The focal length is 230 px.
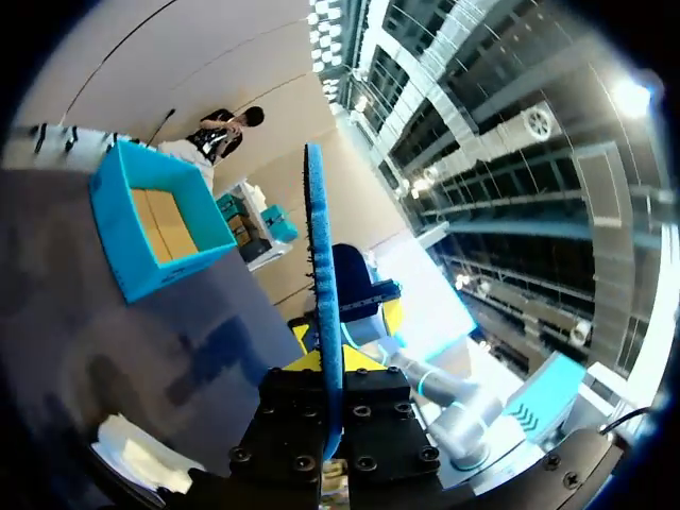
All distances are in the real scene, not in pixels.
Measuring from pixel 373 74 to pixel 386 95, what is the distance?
65.4cm

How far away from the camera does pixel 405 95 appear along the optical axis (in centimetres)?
362.0

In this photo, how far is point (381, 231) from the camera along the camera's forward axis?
2357 mm

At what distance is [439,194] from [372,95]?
10.622 ft

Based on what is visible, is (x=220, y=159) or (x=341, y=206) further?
(x=341, y=206)

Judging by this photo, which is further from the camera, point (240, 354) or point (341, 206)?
point (341, 206)

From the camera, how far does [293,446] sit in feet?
0.161

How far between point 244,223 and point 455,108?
377.8 cm

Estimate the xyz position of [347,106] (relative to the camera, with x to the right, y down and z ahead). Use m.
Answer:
(0.316, -4.770, 5.795)

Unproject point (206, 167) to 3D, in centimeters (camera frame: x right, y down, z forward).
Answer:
(-111.8, -79.5, 156.2)

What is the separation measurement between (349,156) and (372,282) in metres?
2.428

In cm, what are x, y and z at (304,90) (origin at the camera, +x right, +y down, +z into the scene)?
(-35.6, -181.2, 188.1)

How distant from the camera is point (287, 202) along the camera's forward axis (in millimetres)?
2392

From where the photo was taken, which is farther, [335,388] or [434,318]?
[434,318]

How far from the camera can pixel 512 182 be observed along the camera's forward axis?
3.120 metres

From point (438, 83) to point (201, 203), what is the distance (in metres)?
4.185

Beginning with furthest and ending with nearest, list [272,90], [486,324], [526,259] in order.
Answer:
[486,324], [526,259], [272,90]

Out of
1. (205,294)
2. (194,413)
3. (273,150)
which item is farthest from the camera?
(273,150)

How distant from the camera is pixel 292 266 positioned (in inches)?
93.95

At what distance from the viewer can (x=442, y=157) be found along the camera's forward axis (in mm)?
4239

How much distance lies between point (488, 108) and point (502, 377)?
422.1 centimetres

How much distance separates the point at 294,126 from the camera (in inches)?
86.41

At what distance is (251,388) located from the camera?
20.34 inches
